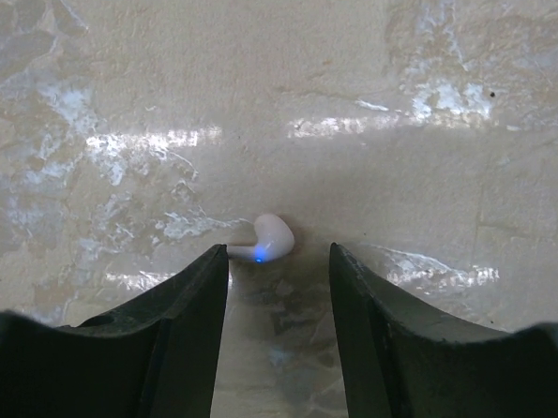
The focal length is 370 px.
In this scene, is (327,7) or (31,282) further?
(31,282)

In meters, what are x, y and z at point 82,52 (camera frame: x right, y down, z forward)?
(-0.086, -0.068, 0.160)

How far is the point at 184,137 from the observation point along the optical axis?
0.157m

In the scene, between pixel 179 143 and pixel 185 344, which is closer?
pixel 185 344

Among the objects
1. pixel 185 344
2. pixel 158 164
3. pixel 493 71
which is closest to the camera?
pixel 185 344

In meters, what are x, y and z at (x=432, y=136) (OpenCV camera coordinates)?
(0.060, -0.028, 0.143)

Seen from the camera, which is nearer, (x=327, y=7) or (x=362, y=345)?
(x=362, y=345)

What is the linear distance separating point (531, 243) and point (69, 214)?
19.5cm

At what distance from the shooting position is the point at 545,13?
13.4cm

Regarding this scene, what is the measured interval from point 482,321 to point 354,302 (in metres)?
0.082

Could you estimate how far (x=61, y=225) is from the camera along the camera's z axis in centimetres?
16.8

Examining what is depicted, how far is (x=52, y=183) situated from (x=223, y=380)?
11.9 centimetres

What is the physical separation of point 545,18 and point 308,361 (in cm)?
16.3

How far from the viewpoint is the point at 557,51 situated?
13.4 centimetres

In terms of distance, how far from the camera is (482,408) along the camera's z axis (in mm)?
43

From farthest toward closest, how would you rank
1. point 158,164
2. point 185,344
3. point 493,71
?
1. point 158,164
2. point 493,71
3. point 185,344

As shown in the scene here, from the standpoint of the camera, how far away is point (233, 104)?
0.501 feet

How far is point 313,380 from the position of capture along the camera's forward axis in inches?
6.24

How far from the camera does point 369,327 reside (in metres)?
0.081

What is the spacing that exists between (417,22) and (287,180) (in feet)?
0.258

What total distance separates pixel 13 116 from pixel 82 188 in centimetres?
4.7

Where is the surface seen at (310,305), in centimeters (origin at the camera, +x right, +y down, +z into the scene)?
(1.3, 4.1, 15.6)

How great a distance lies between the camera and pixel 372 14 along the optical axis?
142 mm
